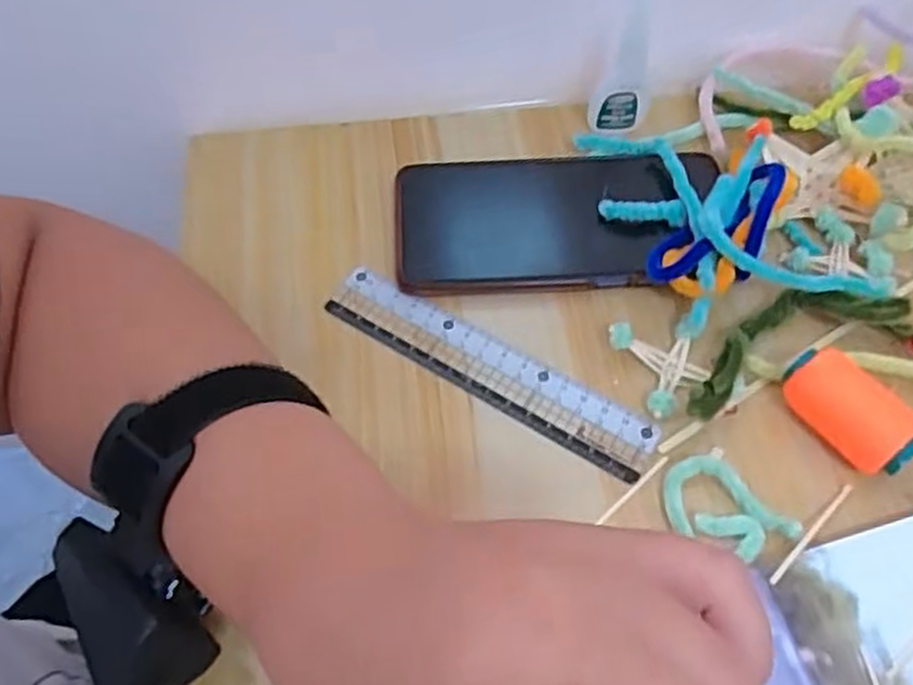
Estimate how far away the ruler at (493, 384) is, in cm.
34.9
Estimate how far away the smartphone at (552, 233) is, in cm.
38.9
